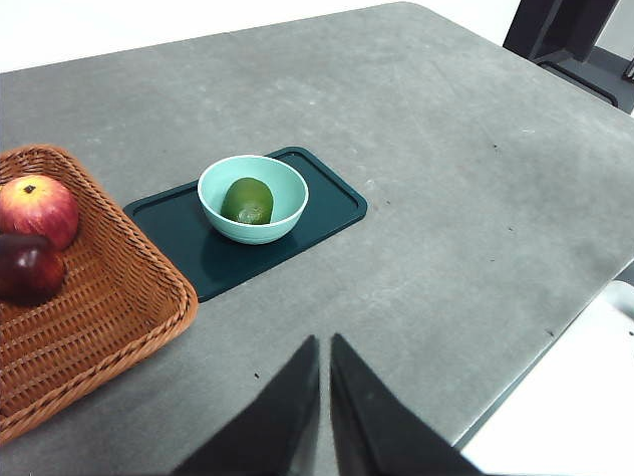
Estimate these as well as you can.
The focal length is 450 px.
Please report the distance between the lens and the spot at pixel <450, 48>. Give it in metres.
0.986 m
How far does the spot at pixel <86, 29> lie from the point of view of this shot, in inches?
28.8 in
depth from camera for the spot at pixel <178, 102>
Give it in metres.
0.705 m
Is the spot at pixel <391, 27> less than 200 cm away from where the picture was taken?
yep
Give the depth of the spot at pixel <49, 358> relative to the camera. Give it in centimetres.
39.3 cm
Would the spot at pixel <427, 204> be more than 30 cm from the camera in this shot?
yep
